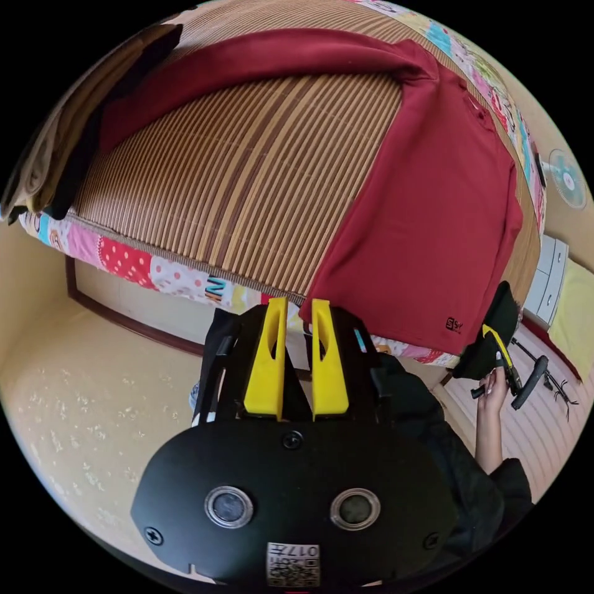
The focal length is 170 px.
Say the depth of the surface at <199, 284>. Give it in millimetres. Roughly 240 mm.
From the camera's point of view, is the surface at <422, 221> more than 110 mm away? Yes.
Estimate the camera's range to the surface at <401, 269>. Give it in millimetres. Depth: 288 mm.
